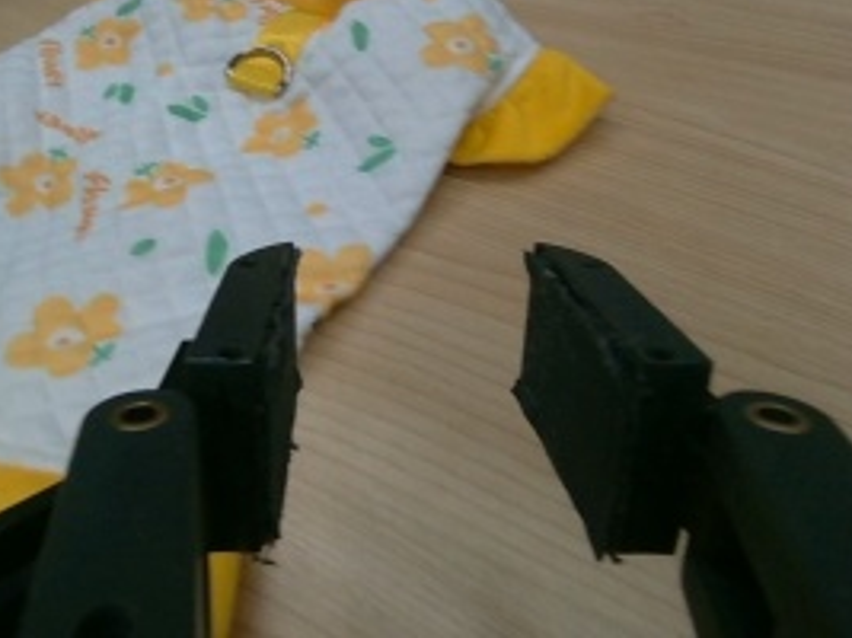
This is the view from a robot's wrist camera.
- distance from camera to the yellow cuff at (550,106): 22.8 centimetres
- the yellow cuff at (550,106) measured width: 2.6 centimetres
